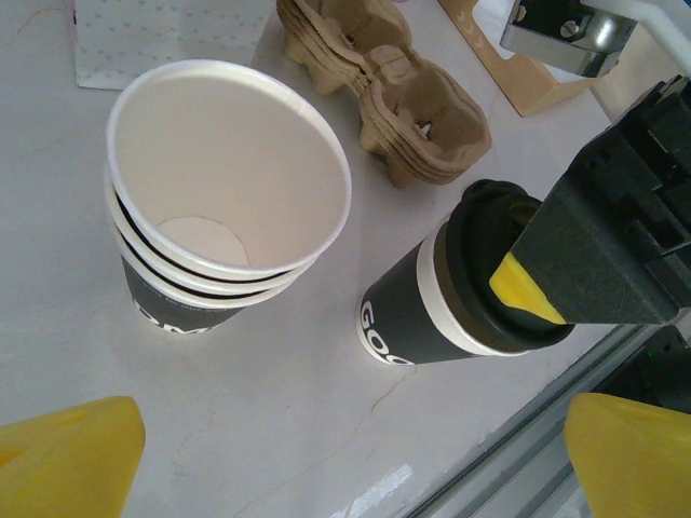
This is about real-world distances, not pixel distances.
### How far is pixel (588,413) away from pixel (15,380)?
25.1 cm

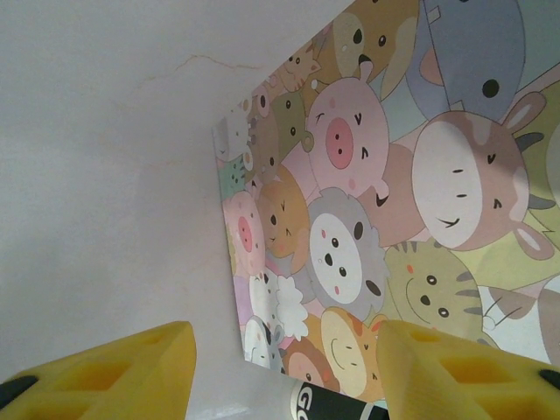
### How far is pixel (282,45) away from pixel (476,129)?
29.6 cm

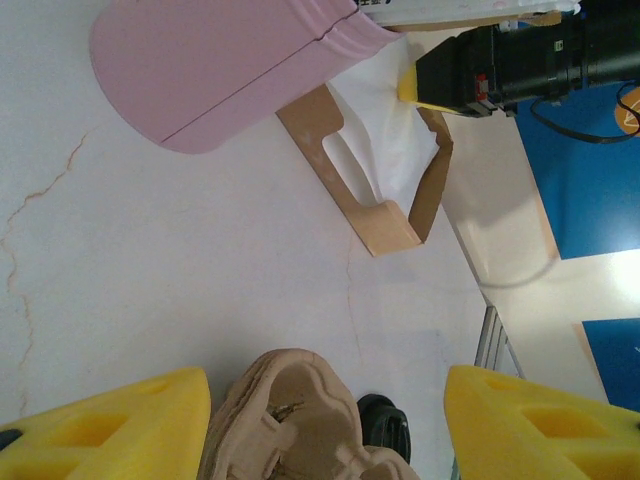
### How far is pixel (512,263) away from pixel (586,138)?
22.1 cm

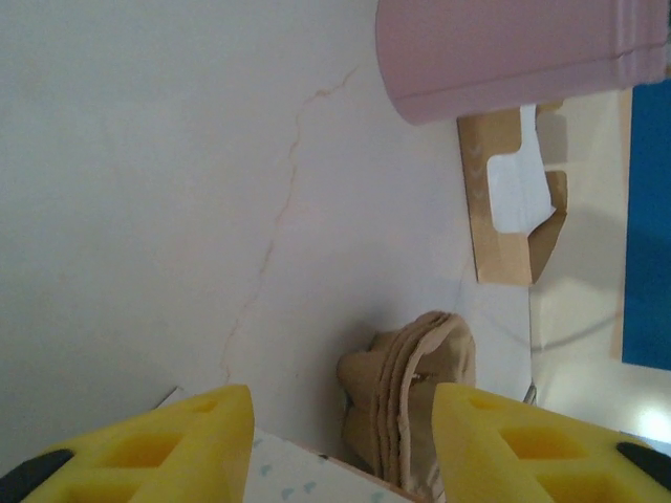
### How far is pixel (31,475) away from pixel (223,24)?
18.0 cm

